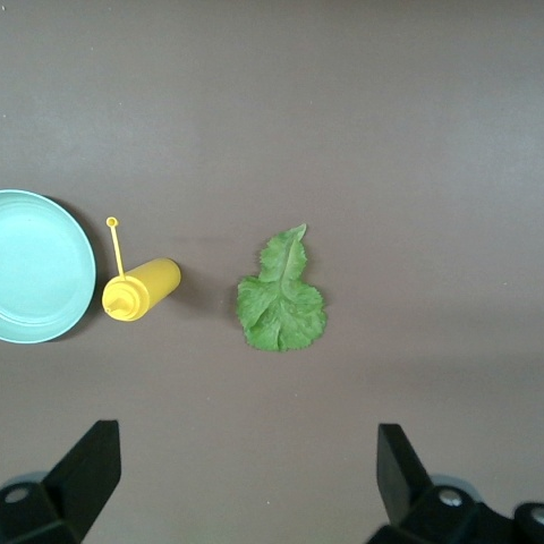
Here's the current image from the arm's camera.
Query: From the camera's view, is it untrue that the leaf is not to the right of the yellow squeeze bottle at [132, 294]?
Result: yes
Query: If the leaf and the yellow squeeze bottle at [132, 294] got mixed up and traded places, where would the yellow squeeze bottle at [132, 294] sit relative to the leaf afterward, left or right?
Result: right
